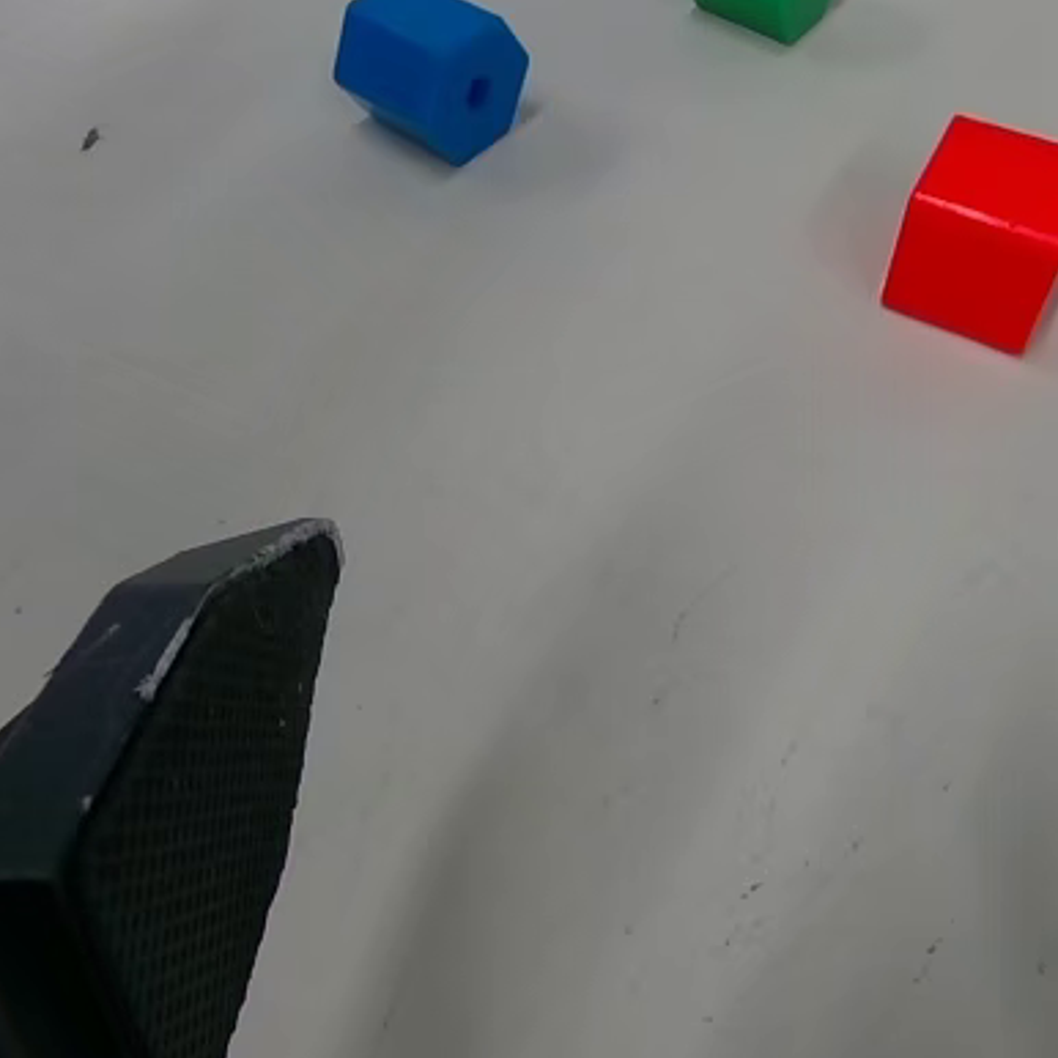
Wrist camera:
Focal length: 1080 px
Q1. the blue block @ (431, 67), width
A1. About 0.041 m.

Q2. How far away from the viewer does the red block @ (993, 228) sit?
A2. About 0.186 m.

